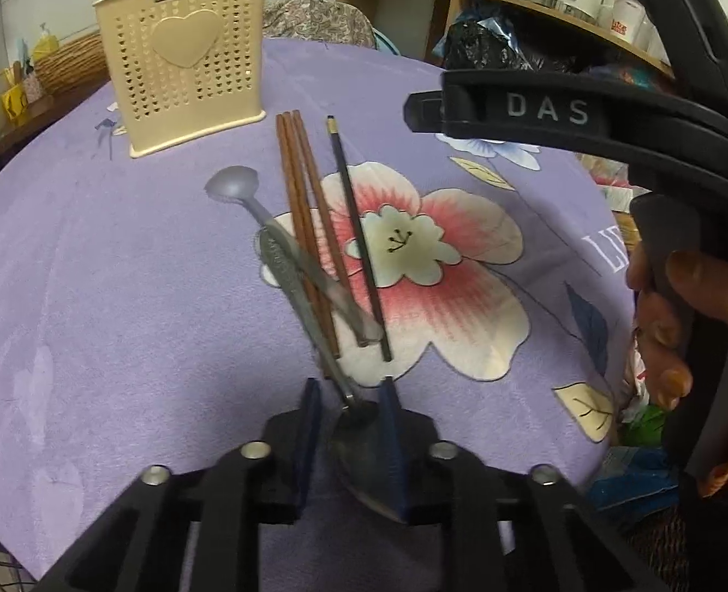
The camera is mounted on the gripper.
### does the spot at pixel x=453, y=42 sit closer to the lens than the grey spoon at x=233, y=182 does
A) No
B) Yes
A)

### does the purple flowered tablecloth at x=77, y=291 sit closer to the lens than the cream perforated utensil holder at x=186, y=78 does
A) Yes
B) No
A)

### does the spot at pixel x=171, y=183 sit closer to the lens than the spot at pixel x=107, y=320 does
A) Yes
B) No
B)

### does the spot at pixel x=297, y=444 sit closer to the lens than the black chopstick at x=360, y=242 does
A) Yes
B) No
A)

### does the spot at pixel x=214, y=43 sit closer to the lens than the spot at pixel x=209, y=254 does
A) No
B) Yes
A)

